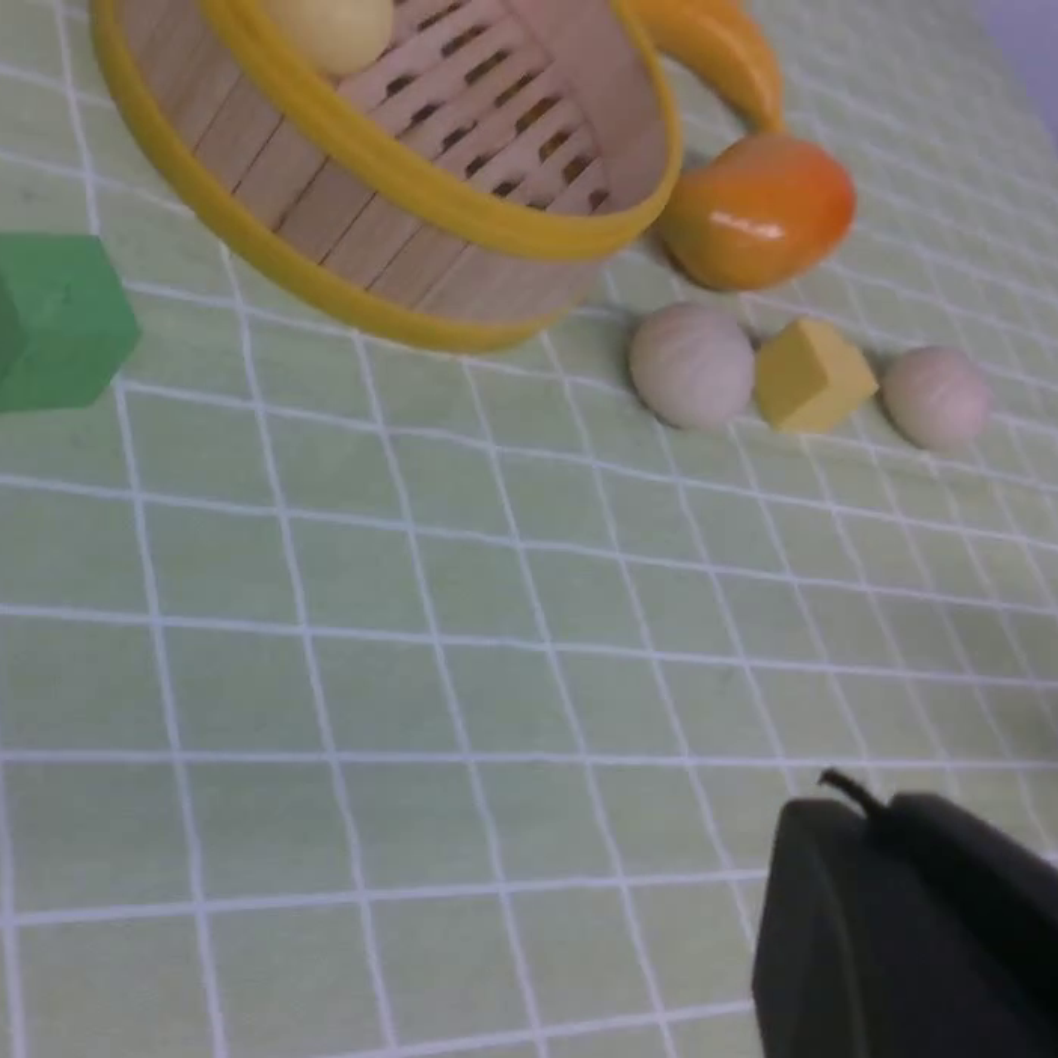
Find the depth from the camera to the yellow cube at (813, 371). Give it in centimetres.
57.6 centimetres
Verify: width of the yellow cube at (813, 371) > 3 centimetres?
yep
